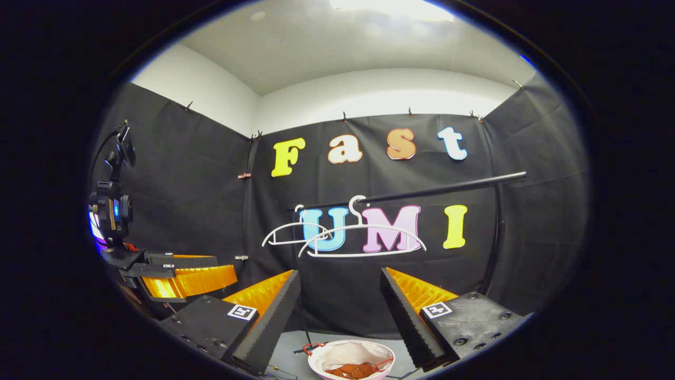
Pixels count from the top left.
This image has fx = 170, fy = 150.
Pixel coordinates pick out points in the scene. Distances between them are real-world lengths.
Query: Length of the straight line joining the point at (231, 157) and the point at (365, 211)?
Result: 107.0 cm
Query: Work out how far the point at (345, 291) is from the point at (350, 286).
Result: 5.5 cm
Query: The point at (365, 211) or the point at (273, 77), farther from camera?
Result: the point at (273, 77)
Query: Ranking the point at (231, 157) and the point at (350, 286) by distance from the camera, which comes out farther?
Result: the point at (231, 157)
